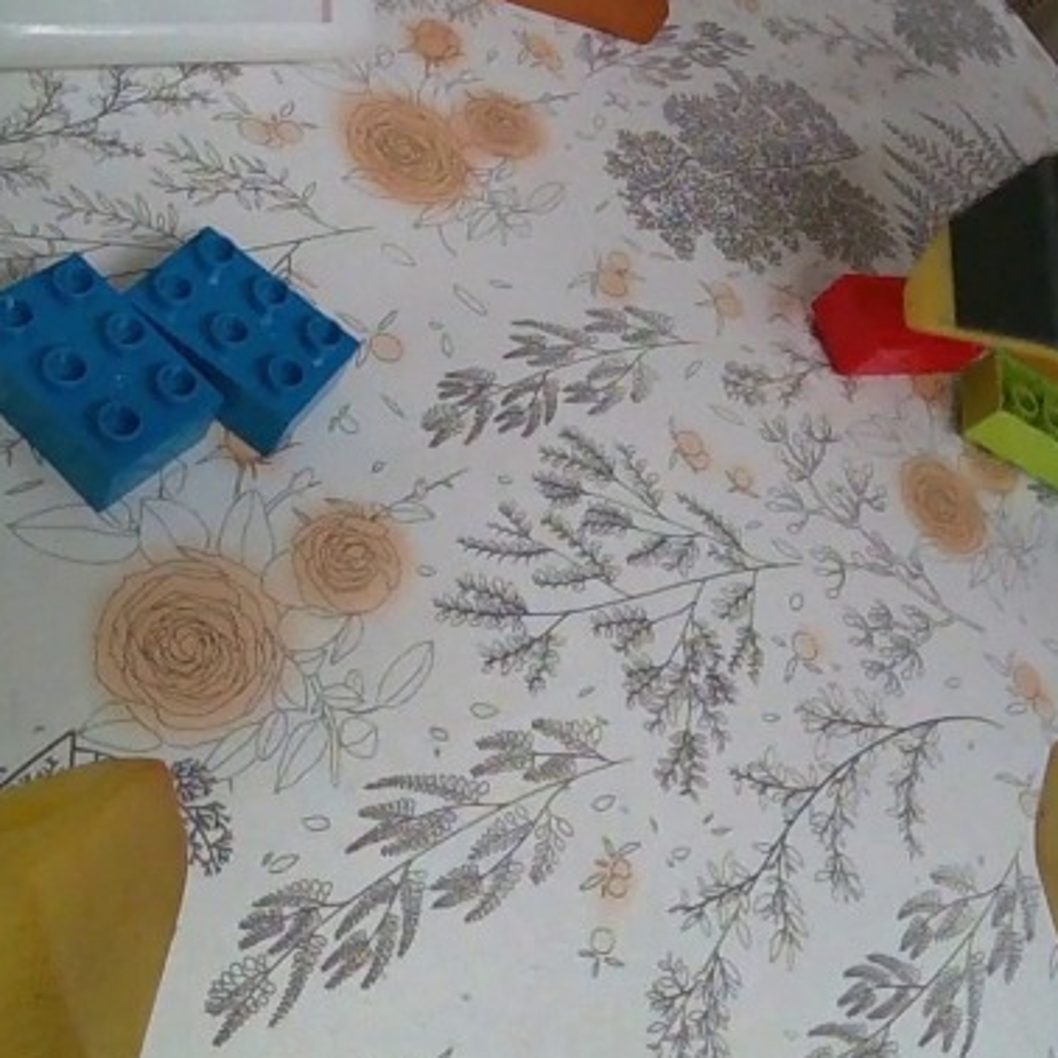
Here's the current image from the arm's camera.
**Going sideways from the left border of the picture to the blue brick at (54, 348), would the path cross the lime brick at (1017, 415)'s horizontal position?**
no

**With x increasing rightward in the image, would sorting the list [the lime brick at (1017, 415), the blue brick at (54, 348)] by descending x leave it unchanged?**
yes

